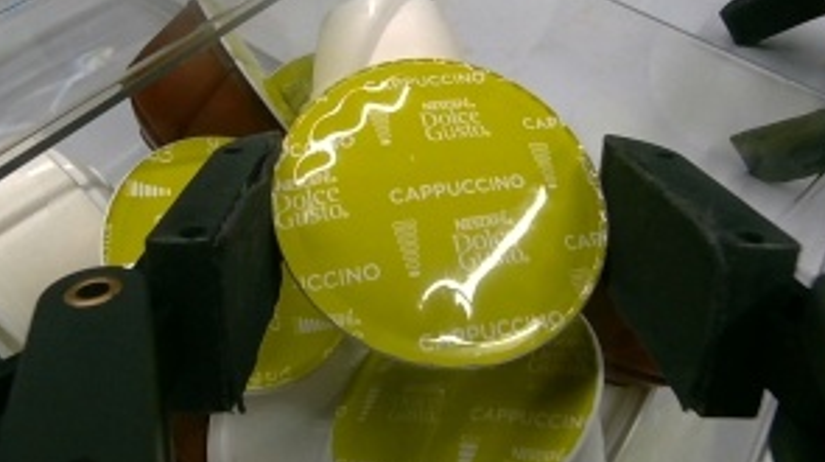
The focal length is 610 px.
Please tell me the depth of the top cappuccino capsule as seen from the camera. Use a full sentence. Answer: The z-distance from the camera to the top cappuccino capsule is 9.2 cm.
To grasp the top cappuccino capsule, what opening width is needed? Use a full sentence. Answer: The top cappuccino capsule has a width of 5.0 cm.
